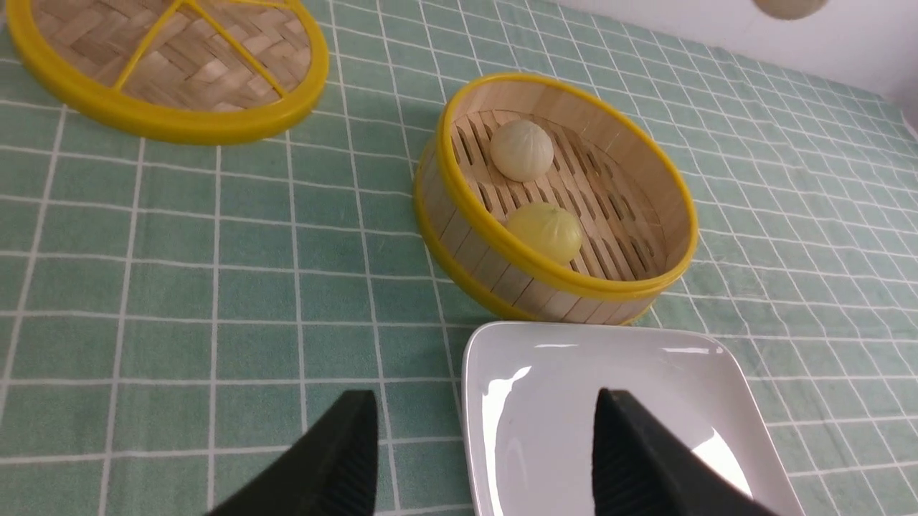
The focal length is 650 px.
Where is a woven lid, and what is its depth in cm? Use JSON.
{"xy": [192, 54], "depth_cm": 46.9}
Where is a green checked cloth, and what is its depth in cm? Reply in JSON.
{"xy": [224, 285], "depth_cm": 40.3}
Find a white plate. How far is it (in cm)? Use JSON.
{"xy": [540, 366], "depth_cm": 44.8}
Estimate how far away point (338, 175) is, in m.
0.494
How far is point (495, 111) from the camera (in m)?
0.574
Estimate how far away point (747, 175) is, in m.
0.734
